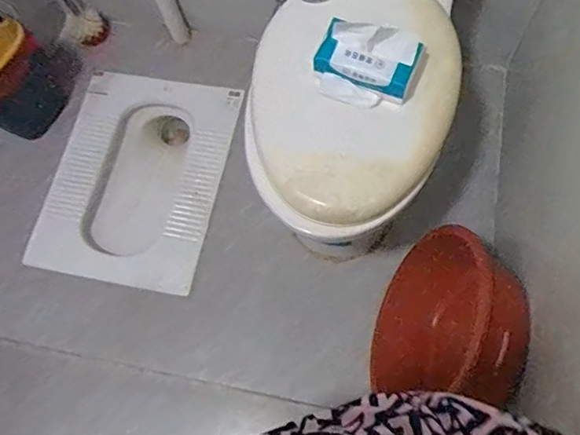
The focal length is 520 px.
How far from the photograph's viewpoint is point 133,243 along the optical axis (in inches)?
52.95

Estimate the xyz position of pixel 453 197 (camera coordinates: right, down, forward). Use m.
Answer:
(0.425, -0.052, 1.365)

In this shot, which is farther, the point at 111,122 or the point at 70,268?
the point at 111,122

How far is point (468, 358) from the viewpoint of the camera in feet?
2.76

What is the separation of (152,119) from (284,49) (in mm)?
676

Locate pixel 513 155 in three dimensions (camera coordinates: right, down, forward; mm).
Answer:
(554, -155, 1297)

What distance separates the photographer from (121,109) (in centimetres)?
149.8

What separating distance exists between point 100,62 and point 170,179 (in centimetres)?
42.4

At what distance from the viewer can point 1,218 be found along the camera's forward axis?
1436mm

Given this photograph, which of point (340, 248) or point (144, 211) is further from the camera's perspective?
point (144, 211)

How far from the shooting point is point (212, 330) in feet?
4.16

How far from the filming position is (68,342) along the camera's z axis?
1292 mm

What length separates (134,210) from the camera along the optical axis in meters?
1.40

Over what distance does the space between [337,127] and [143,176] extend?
0.76m

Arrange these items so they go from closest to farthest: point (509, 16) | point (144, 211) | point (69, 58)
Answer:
point (509, 16) < point (144, 211) < point (69, 58)

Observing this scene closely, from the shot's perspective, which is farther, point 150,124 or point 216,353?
point 150,124

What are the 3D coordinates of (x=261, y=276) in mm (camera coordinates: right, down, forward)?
(-70, 144, 1268)

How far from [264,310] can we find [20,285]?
0.61m

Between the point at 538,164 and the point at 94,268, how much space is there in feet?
3.66

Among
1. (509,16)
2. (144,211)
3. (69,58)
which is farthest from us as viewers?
(69,58)

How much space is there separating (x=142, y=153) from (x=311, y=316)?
710 mm

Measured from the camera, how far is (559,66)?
1.18 meters

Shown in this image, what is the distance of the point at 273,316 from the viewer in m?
1.26
